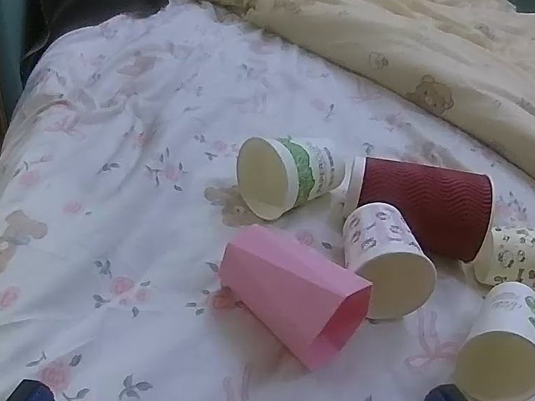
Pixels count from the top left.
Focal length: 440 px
If I want to set a napkin beside the leaf-print cup located at column 507, row 349 on the side away from the pink hexagonal cup located at column 295, row 297, which side of the leaf-print cup located at column 507, row 349 is that in the image, left or right?
Right

Suppose the pink hexagonal cup located at column 295, row 297 stays put and the leaf-print cup located at column 507, row 349 is blown away from it. Would the leaf-print cup located at column 507, row 349 drift to the right in the photo?
Yes

